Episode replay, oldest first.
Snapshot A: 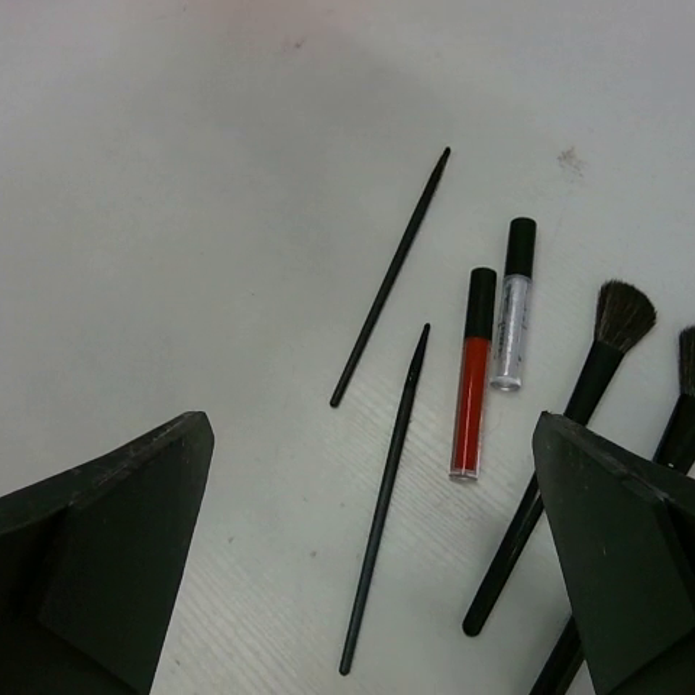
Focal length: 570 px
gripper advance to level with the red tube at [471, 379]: 7.9 centimeters
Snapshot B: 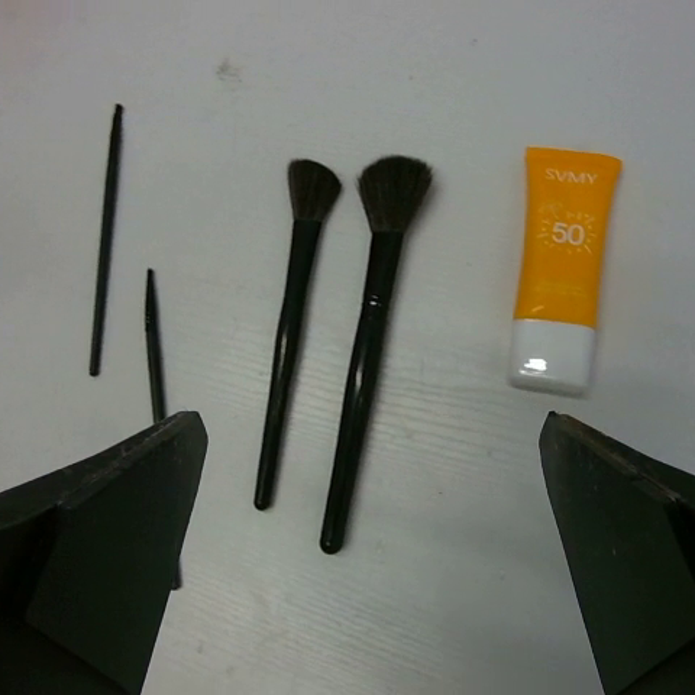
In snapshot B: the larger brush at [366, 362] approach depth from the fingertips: 8.4 centimeters
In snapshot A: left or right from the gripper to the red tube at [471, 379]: right
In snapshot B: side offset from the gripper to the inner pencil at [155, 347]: 10.9 centimeters to the left
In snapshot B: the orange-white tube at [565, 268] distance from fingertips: 14.3 centimeters
